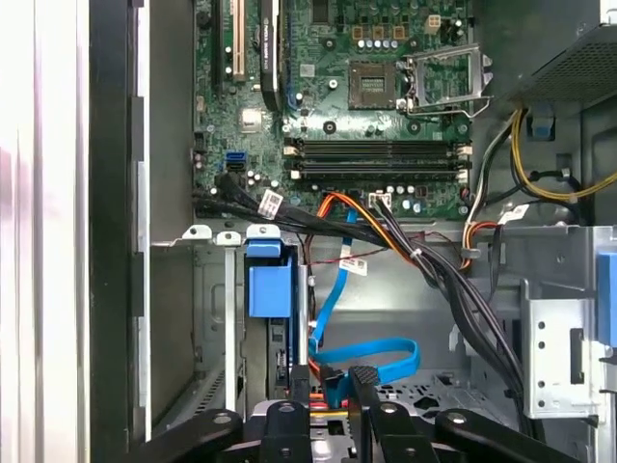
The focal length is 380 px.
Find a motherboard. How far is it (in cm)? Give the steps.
Position in the image: (324, 95)
Edges: (195, 105), (464, 109)
Span in pixels = √((464 - 195)² + (109 - 105)²) = 269 px
Actual span ≈ 23.6 cm
Depth = focal length · actual span / span in pixels = 380 · 23.6 / 269 = 33.3 cm
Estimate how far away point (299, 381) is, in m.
0.143
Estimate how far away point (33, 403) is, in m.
0.354
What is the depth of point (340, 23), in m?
0.333
